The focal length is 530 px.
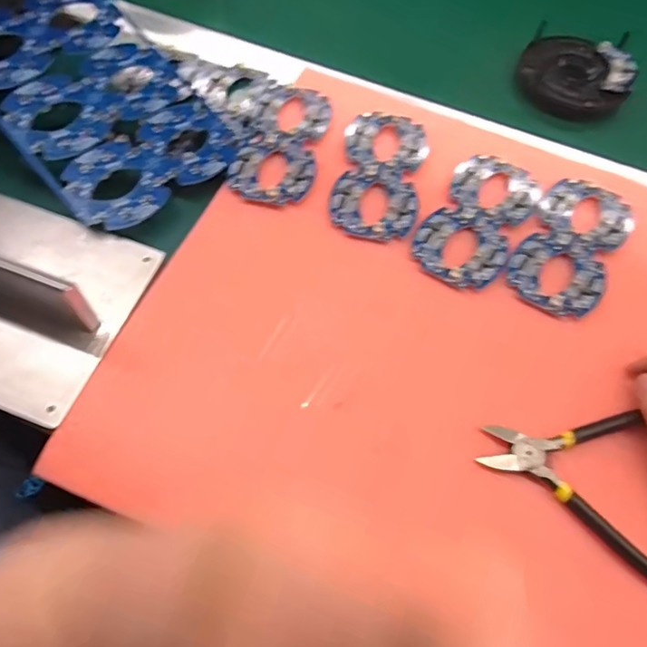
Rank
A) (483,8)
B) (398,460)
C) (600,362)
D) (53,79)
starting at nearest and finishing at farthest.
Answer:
(398,460), (600,362), (53,79), (483,8)

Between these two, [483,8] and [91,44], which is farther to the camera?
[483,8]

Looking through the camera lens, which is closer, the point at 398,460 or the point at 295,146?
the point at 398,460

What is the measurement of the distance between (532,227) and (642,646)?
27.5 centimetres

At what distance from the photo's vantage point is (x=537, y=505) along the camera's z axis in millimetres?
307

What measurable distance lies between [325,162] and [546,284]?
7.54 inches

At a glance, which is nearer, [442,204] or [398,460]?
[398,460]

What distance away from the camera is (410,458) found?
321 millimetres

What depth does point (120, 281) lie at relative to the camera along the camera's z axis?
1.206 feet

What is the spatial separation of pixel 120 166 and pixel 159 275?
0.096 metres

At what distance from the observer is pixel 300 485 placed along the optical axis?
313mm

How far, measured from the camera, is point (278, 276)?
374mm

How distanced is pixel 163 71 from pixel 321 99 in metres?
0.132

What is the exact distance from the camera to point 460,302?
0.374 metres

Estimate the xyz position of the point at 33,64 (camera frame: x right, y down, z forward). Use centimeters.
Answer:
(-22.2, -19.8, 40.4)

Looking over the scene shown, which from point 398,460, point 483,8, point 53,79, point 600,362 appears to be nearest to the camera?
point 398,460

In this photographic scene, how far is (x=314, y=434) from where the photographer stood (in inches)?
12.82

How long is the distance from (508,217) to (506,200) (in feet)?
0.054

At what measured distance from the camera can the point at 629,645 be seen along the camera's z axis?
11.18 inches

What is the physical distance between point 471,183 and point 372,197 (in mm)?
81

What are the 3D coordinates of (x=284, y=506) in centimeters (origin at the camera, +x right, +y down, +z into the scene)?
(-2.3, 10.8, 30.7)

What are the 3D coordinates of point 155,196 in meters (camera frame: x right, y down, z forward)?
(-0.126, -0.095, 0.394)

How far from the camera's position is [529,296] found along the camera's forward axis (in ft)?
1.230
